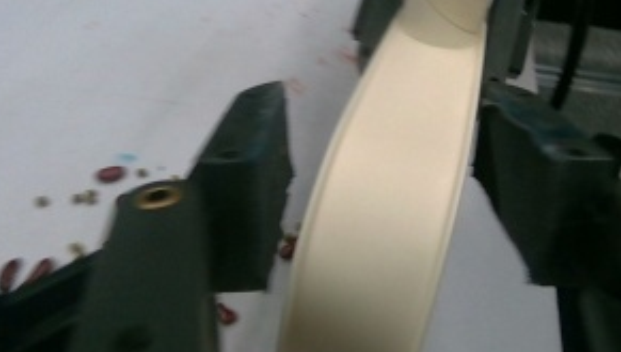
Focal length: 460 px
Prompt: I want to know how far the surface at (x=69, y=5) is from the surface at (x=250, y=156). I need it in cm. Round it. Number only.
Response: 35

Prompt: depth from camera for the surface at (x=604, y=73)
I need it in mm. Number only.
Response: 1376

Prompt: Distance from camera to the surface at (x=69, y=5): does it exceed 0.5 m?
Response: No

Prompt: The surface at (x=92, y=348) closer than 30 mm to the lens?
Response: No

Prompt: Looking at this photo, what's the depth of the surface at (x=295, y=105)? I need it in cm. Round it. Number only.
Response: 28

